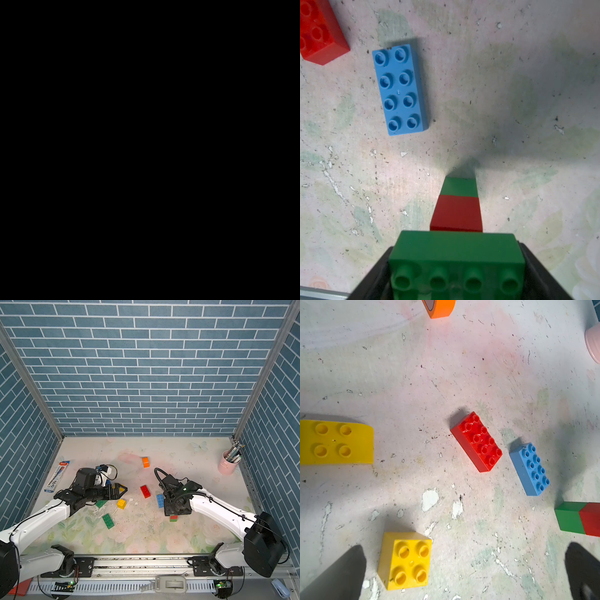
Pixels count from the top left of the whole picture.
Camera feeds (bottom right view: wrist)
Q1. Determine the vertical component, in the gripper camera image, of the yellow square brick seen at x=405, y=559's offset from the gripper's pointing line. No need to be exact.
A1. 62 mm down

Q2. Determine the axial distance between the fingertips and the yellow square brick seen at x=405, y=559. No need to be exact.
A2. 34 mm

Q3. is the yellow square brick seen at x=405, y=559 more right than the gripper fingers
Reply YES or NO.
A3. NO

